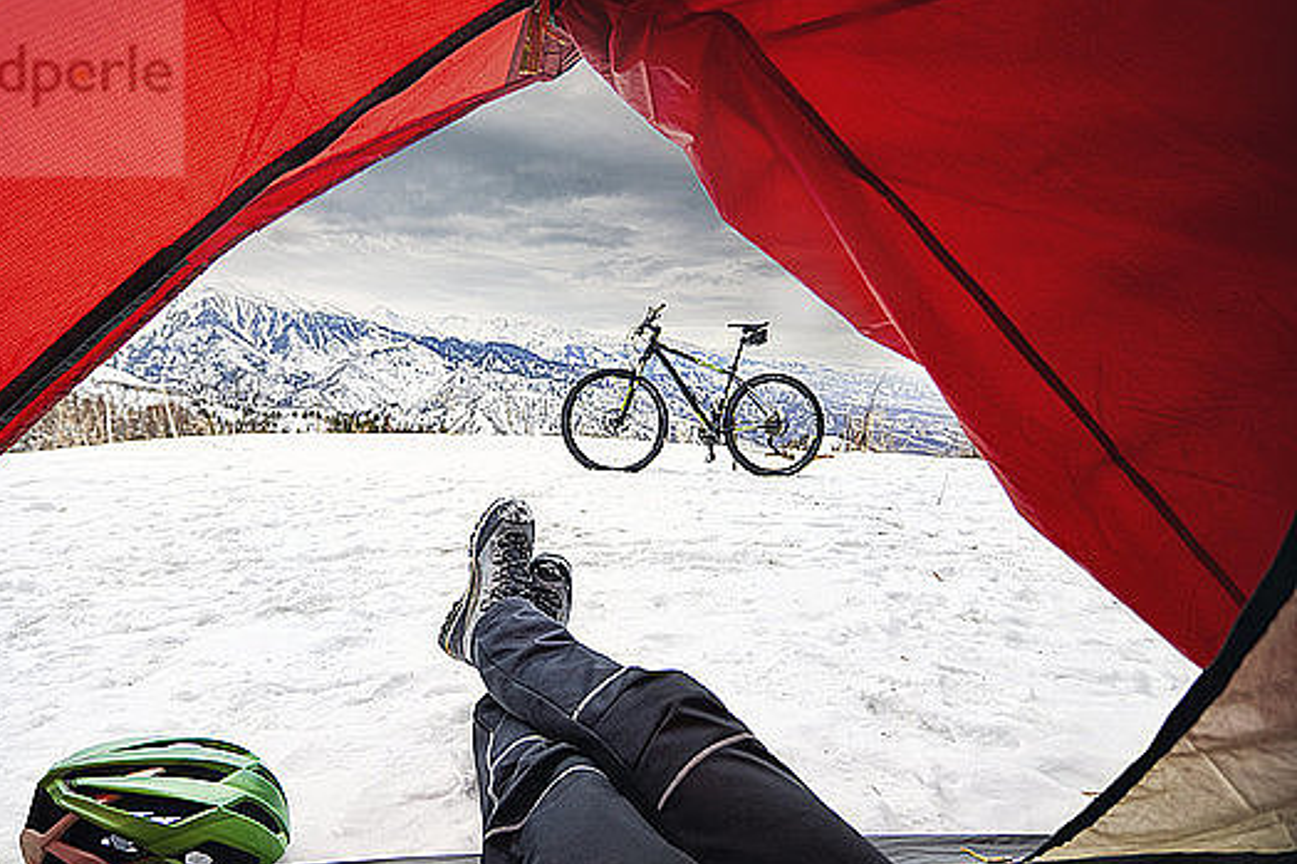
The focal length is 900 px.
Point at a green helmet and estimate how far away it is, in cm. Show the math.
Pixel: (152, 823)
Opposite edges: (23, 847), (285, 800)
Size in the image = √((285 - 23)² + (847 - 800)²) = 266 px
True size ≈ 27.9 cm
Depth = focal length · true size / size in the image = 900 · 27.9 / 266 = 94.4 cm
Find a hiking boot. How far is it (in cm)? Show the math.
Pixel: (491, 573)
Opposite edges: (454, 654), (523, 503)
Size in the image = √((523 - 454)² + (654 - 503)²) = 166 px
True size ≈ 27.1 cm
Depth = focal length · true size / size in the image = 900 · 27.1 / 166 = 146.9 cm
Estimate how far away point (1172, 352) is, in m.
0.89
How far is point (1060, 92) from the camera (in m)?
0.88
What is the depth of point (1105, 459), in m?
0.98
